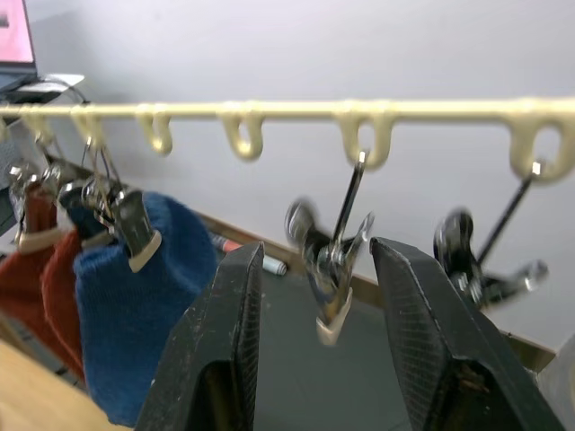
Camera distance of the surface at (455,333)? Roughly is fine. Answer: It's about 0.06 meters away.
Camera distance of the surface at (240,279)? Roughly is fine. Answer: It's about 0.08 meters away.
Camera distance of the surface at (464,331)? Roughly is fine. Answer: It's about 0.06 meters away.
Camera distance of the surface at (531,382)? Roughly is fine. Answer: It's about 0.06 meters away.
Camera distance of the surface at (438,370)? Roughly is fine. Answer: It's about 0.06 meters away.
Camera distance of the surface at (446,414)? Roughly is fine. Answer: It's about 0.06 meters away.
